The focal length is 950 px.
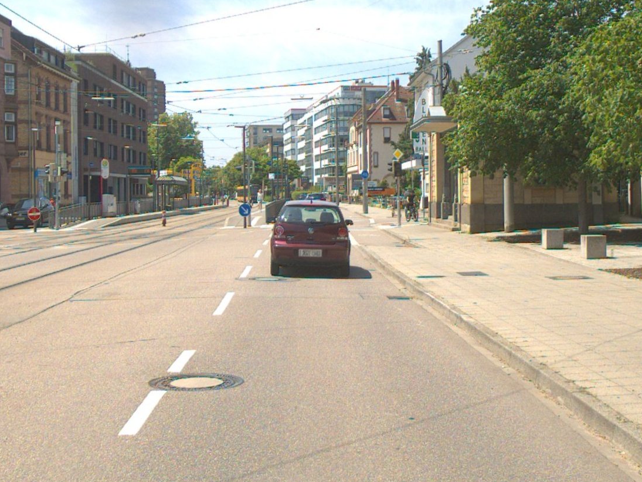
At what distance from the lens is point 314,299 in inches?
575

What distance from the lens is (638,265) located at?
755 inches

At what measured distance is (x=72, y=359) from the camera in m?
9.23

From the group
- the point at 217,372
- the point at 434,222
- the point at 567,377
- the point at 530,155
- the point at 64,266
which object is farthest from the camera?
the point at 434,222

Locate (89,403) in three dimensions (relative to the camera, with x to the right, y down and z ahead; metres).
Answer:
(-1.72, 1.15, 7.08)

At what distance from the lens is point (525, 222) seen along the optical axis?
3541 cm

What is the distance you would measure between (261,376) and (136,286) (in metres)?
8.96

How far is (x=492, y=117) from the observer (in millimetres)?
28945

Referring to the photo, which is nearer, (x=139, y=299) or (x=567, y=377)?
(x=567, y=377)

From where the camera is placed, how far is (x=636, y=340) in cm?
933

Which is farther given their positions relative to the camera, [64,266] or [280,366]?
[64,266]

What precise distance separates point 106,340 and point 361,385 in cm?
373

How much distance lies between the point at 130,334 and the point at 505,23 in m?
20.8

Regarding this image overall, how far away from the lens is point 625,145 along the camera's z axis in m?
16.7

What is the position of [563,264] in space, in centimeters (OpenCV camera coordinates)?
(507, 46, 1992)

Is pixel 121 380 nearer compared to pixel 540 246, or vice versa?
pixel 121 380

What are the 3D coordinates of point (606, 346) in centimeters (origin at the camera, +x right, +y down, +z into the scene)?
(273, 96, 914)

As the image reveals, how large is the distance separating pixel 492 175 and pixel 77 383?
23.1 metres

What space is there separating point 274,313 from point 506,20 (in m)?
19.0

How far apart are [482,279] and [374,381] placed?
29.7ft

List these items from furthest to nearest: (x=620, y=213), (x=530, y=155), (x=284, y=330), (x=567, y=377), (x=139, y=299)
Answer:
1. (x=620, y=213)
2. (x=530, y=155)
3. (x=139, y=299)
4. (x=284, y=330)
5. (x=567, y=377)

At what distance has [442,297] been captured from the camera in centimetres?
1412

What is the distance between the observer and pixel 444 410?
277 inches
